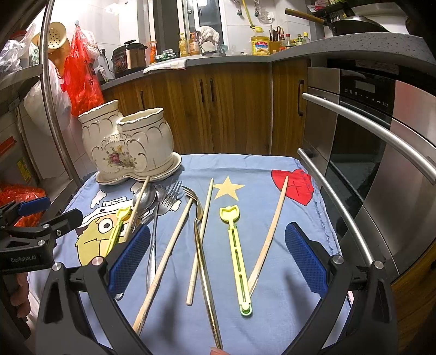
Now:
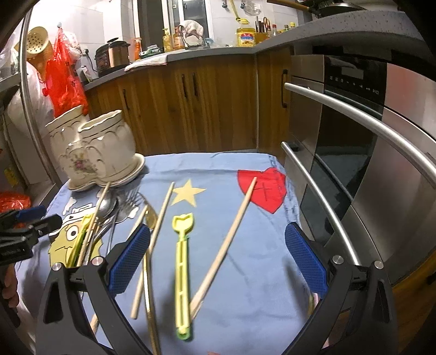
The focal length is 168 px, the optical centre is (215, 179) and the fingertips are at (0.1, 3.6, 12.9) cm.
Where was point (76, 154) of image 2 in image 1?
[113, 147]
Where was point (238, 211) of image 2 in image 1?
[277, 203]
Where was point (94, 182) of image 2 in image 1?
[128, 176]
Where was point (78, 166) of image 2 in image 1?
[113, 160]
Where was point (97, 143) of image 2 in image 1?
[141, 137]
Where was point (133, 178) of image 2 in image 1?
[171, 174]
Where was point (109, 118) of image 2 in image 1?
[154, 114]
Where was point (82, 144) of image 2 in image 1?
[122, 137]
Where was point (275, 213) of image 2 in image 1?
[307, 206]
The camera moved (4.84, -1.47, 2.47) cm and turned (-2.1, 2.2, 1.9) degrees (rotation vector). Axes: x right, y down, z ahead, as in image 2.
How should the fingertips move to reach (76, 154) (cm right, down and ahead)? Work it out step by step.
In image 1: (113, 147)
Lens distortion: too large to triangulate
Depth by eye ≈ 20.1 cm
Right of the camera ≈ -22.6 cm
Down from the camera ≈ -3.9 cm
From the fingertips = (right, down, depth) - fingertips = (-22.6, -3.9, 20.1) - (0.1, 3.6, 12.9) = (-22.7, -7.5, 7.2) cm
Between the fingers? no
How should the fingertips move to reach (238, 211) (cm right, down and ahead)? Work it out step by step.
In image 1: (277, 203)
Lens distortion: too large to triangulate
Depth by eye ≈ 18.9 cm
Right of the camera = (x - centre x) × depth / focal length = (238 - 215) × 18.9 / 168 = 2.6 cm
Down from the camera = (y - centre y) × depth / focal length = (211 - 179) × 18.9 / 168 = 3.6 cm
From the fingertips = (right, down, depth) - fingertips = (2.6, 3.6, 18.9) - (0.1, 3.6, 12.9) = (2.5, 0.0, 6.0) cm
Between the fingers? no
